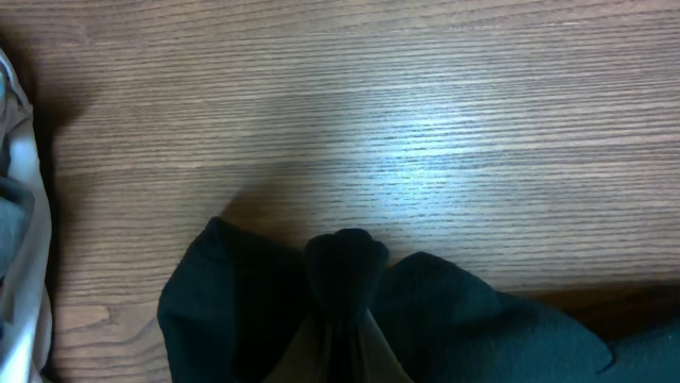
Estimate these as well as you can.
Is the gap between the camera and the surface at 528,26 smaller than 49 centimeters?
Yes
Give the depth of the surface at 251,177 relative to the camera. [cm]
22.3
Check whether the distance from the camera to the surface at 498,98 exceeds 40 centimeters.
No
